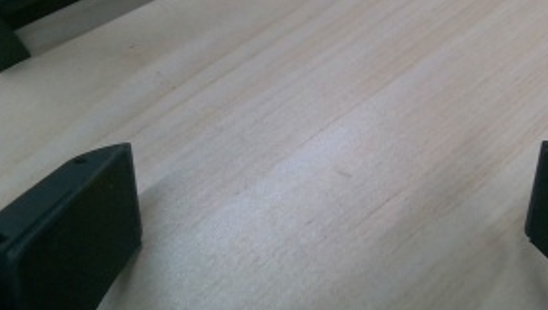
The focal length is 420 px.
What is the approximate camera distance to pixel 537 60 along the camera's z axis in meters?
0.173

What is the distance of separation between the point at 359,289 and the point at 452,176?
0.053m

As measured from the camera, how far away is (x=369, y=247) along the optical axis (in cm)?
13.4

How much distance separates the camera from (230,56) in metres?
0.168

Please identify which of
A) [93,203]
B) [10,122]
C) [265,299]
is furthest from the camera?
[10,122]

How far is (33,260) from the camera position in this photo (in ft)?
0.212

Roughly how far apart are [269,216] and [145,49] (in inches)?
3.41

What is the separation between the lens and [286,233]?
13.6 centimetres

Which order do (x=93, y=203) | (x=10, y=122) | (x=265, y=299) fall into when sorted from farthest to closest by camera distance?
1. (x=10, y=122)
2. (x=265, y=299)
3. (x=93, y=203)

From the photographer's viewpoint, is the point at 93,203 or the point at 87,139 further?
the point at 87,139

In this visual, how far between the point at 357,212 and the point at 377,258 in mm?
16

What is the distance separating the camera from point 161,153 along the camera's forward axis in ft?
0.484

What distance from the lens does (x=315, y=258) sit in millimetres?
132

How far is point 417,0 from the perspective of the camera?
0.616ft

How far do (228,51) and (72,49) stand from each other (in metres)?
0.062

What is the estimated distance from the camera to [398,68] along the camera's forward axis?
169mm

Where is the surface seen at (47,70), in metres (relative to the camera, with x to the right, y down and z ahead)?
(-0.087, -0.033, 0.162)

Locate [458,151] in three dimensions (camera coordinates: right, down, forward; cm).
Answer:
(6.8, -0.1, 15.1)

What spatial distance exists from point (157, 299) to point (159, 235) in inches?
0.74

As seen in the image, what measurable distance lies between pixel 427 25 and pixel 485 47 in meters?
0.026

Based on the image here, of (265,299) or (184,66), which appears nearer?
(265,299)

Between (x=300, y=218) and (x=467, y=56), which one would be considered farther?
(x=467, y=56)

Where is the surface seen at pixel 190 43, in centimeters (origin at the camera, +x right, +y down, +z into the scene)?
(-3.4, -4.6, 17.1)
